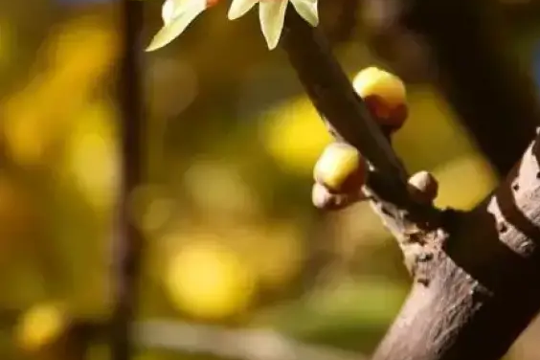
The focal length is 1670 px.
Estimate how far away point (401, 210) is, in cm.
29.6
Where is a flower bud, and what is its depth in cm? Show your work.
Pixel: (383, 97)
Endpoints: (364, 68), (401, 125)
Apparent size = sqrt((401 - 364)**2 + (125 - 68)**2) = 68 px
Actual size ~ 1.2 cm
Depth = focal length * actual size / apparent size = 1670 * 1.2 / 68 = 29.5 cm
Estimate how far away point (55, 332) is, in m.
0.44
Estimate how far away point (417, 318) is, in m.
0.30
